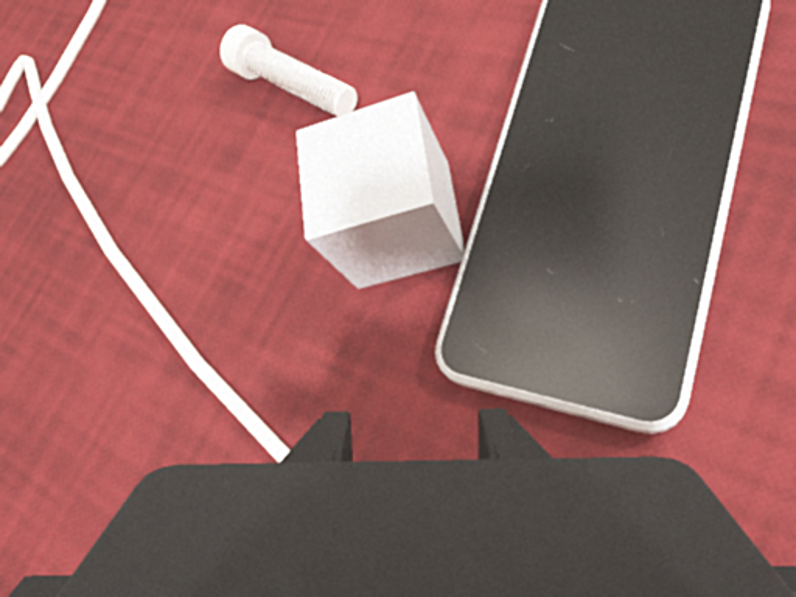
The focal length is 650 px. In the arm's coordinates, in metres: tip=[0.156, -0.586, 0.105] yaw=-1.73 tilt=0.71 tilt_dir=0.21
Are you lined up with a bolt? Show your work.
Bolt: pixel (283, 70)
Spot straight below the gripper: (477, 476)
Gap right in the image ≈ -0.064 m
Gap up in the image ≈ 0.152 m
Image right, in the arm's axes = (cos(yaw), sin(yaw)) = (cos(-1.73), sin(-1.73)) = (-0.159, -0.987)
Image up, in the arm's axes = (-sin(yaw), cos(yaw)) = (0.987, -0.159)
Move = gap right × image right + gap up × image up = -0.064 × (-0.159, -0.987) + 0.152 × (0.987, -0.159) = (0.160, 0.039) m
Target = tip + move = (0.156, -0.586) + (0.160, 0.039) = (0.316, -0.547) m
Distance to move = √(0.160² + 0.039²) = 0.165 m
Lined up (within 0.02 m)? 0.165 ≥ 0.02, so no
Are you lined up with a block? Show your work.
Block: pixel (378, 193)
Spot straight below the gripper: (477, 476)
Gap right in the image ≈ -0.016 m
Gap up in the image ≈ 0.074 m
Image right, in the arm's axes = (cos(yaw), sin(yaw)) = (cos(-1.73), sin(-1.73)) = (-0.159, -0.987)
Image up, in the arm's axes = (-sin(yaw), cos(yaw)) = (0.987, -0.159)
Move = gap right × image right + gap up × image up = -0.016 × (-0.159, -0.987) + 0.074 × (0.987, -0.159) = (0.076, 0.004) m
Target = tip + move = (0.156, -0.586) + (0.076, 0.004) = (0.232, -0.582) m
Distance to move = √(0.076² + 0.004²) = 0.076 m
Lined up (within 0.02 m)? 0.076 ≥ 0.02, so no
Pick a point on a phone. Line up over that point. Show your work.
Phone: pixel (607, 209)
Spot straight below the gripper: (477, 476)
Gap right in the image ≈ 0.046 m
Gap up in the image ≈ 0.075 m
Image right, in the arm's axes = (cos(yaw), sin(yaw)) = (cos(-1.73), sin(-1.73)) = (-0.159, -0.987)
Image up, in the arm's axes = (-sin(yaw), cos(yaw)) = (0.987, -0.159)
Move = gap right × image right + gap up × image up = 0.046 × (-0.159, -0.987) + 0.075 × (0.987, -0.159) = (0.067, -0.057) m
Target = tip + move = (0.156, -0.586) + (0.067, -0.057) = (0.223, -0.643) m
Distance to move = √(0.067² + (-0.057)²) = 0.088 m
Lined up before the move (within 0.02 m)? 0.088 ≥ 0.02, so no
